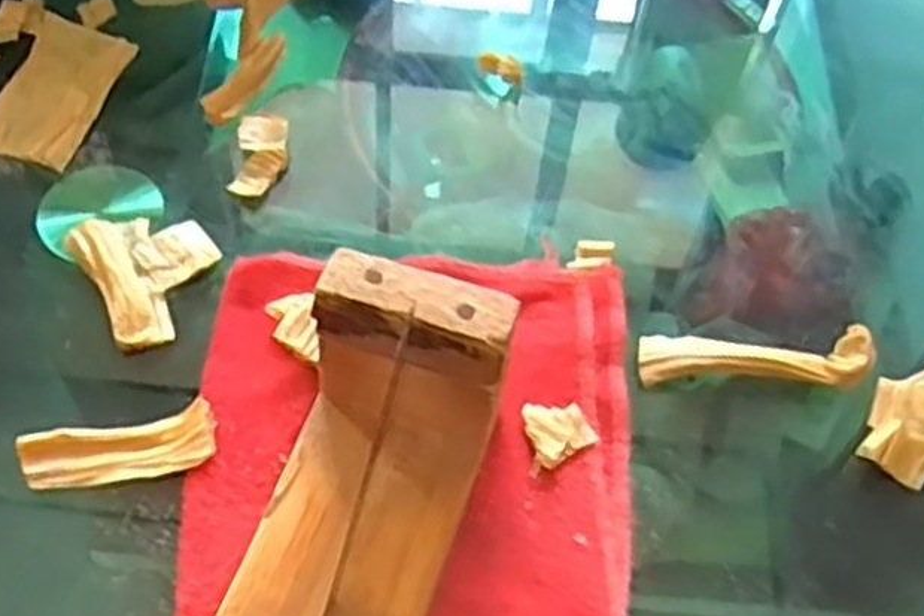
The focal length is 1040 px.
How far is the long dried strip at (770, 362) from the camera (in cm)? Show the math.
Endpoints: (636, 367), (876, 353)
Physical size ≈ 9.1 cm
Size in pixels = √((876 - 636)² + (367 - 353)²) = 240 px
Depth = focal length × physical size / size in pixels = 1040 × 9.1 / 240 = 39.4 cm
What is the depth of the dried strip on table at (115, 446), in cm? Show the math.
Endpoints: (21, 471), (215, 430)
Physical size ≈ 7.0 cm
Size in pixels = √((215 - 21)² + (471 - 430)²) = 198 px
Depth = focal length × physical size / size in pixels = 1040 × 7.0 / 198 = 36.8 cm
